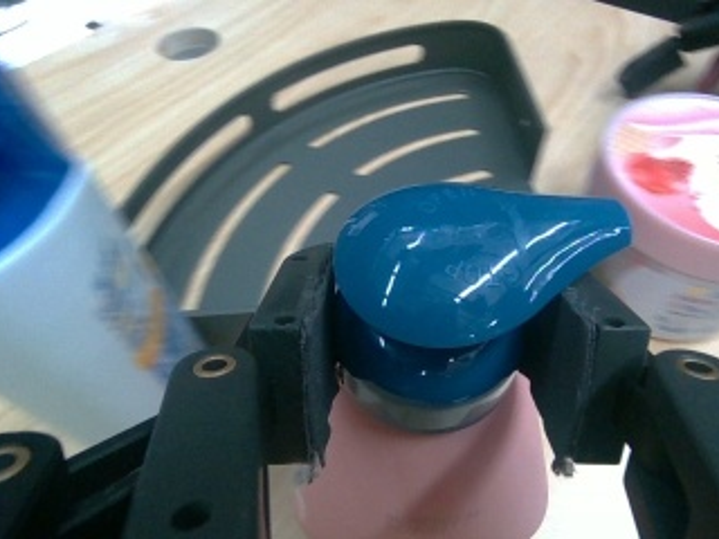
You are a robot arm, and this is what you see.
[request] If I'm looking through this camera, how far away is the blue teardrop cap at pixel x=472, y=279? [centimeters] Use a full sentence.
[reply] From where the picture was taken, the blue teardrop cap at pixel x=472, y=279 is about 7.8 centimeters away.
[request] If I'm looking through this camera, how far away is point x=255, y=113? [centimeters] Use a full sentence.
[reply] From where the picture was taken, point x=255, y=113 is about 31.0 centimeters away.
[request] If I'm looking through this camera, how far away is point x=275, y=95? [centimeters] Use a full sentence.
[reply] From where the picture was taken, point x=275, y=95 is about 32.8 centimeters away.
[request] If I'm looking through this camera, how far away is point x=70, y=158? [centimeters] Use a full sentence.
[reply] From where the picture was taken, point x=70, y=158 is about 10.9 centimeters away.
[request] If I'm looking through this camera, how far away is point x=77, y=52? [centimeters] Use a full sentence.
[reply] From where the picture was taken, point x=77, y=52 is about 40.1 centimeters away.
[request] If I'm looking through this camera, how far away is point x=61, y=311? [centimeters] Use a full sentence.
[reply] From where the picture was taken, point x=61, y=311 is about 10.0 centimeters away.
